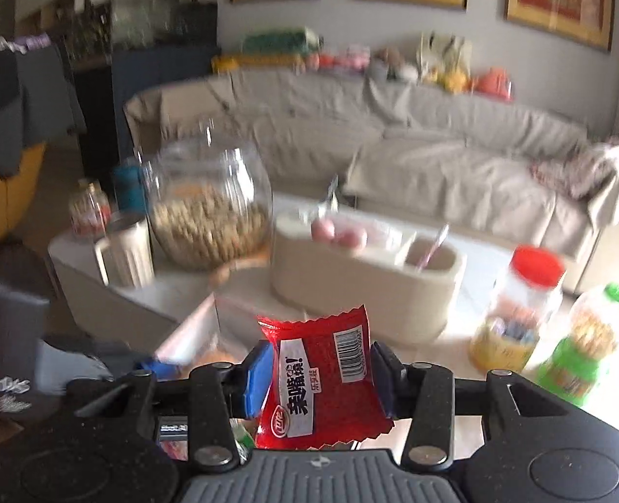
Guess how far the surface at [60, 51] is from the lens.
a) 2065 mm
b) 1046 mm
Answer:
b
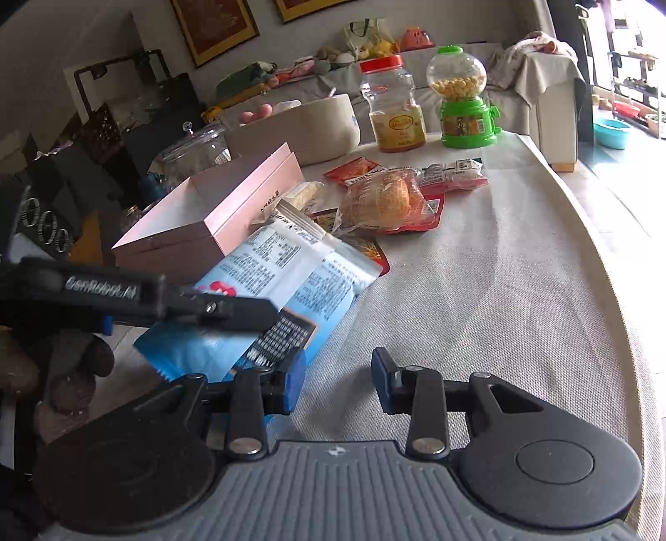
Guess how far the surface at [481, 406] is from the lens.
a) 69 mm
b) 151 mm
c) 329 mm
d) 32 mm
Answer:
a
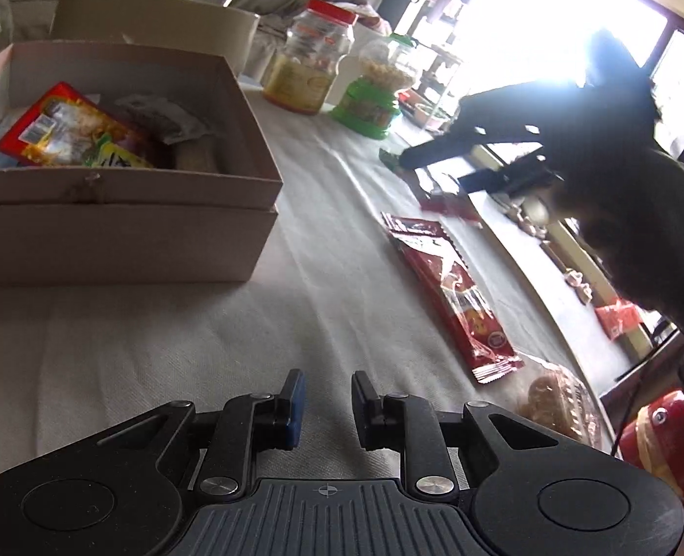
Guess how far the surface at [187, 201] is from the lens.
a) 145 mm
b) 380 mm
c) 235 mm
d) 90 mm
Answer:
a
